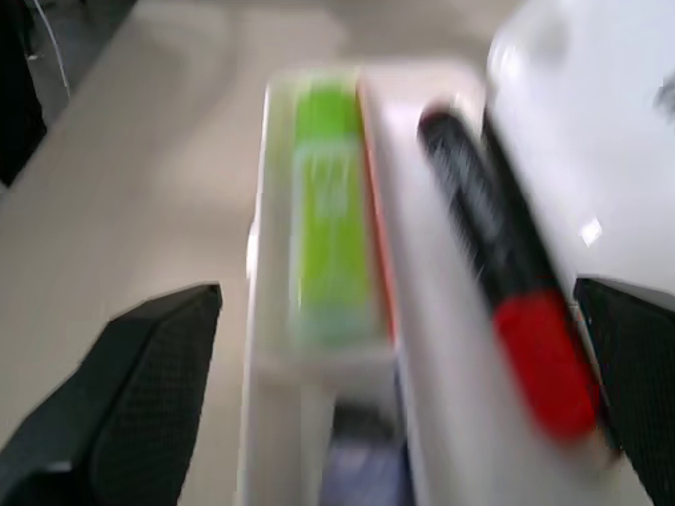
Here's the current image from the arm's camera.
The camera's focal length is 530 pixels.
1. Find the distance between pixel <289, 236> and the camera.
16.3 cm
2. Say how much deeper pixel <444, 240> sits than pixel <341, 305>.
2.6 cm
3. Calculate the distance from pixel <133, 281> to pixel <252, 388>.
6.6 cm
